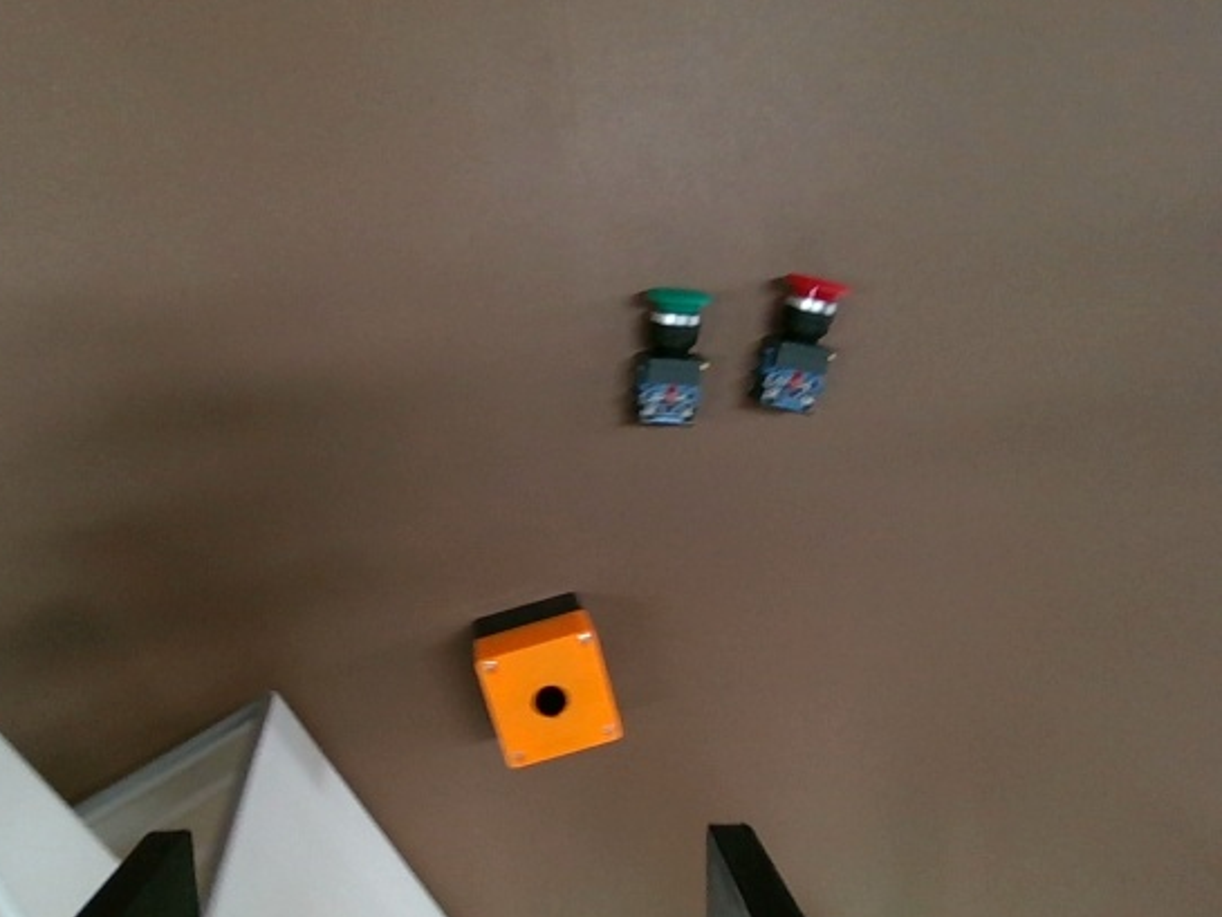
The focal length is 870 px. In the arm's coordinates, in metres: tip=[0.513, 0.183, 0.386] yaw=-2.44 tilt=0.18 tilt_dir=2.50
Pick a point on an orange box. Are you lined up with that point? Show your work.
Orange box: at (541, 669)
Where the gripper would land: (459, 440)
Offset right in the picture ≈ 0.045 m
Offset up in the picture ≈ -0.130 m
Picture right, in the arm's axes = (cos(yaw), sin(yaw)) = (cos(-2.44), sin(-2.44)) = (-0.764, -0.645)
Picture up, in the arm's axes = (-sin(yaw), cos(yaw)) = (0.645, -0.764)
Move = offset right * picture right + offset up * picture up = 0.045 * (-0.764, -0.645) + (-0.130) * (0.645, -0.764) = (-0.118, 0.070) m
New position = tip + move = (0.513, 0.183) + (-0.118, 0.070) = (0.395, 0.253) m
Distance to move = sqrt((-0.118)^2 + 0.070^2) = 0.137 m
Lined up (within 0.02 m)? 0.137 >= 0.02, so no
